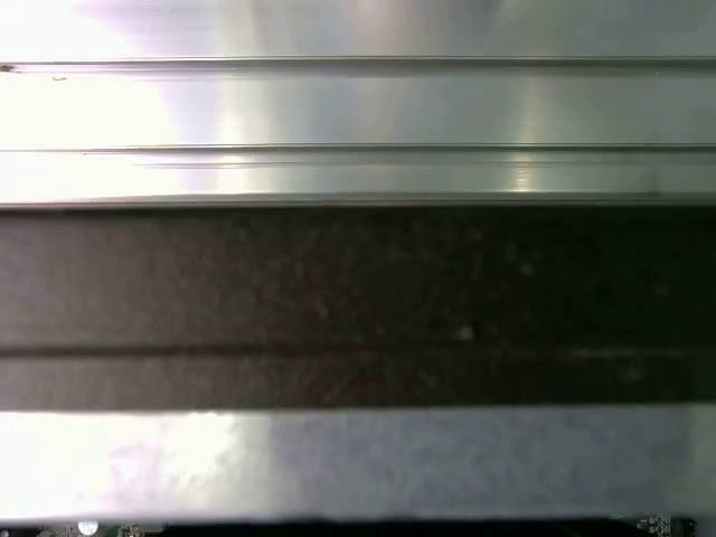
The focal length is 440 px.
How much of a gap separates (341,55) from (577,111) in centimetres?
10.8

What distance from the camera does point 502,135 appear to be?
198mm

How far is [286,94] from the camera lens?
0.195 metres

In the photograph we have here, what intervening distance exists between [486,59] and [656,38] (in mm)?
75

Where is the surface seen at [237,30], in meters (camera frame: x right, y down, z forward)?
(-0.053, -0.107, 0.192)

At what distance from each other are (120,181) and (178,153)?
0.098ft

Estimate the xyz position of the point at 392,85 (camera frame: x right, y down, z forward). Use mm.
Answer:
(15, -84, 195)

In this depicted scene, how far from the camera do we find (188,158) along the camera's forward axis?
0.199 metres

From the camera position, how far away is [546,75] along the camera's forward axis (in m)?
0.196

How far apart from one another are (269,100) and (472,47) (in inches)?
3.65

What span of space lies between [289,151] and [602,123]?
0.464ft

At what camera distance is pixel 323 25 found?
19.2 centimetres

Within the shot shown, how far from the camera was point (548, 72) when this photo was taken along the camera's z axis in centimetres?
19.6

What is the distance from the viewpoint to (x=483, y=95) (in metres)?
0.196

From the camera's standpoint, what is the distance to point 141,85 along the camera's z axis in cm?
19.5

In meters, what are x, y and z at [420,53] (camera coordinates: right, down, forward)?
(0.027, -0.097, 0.193)

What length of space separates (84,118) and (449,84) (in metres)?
0.164

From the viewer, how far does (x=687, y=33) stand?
7.55 inches
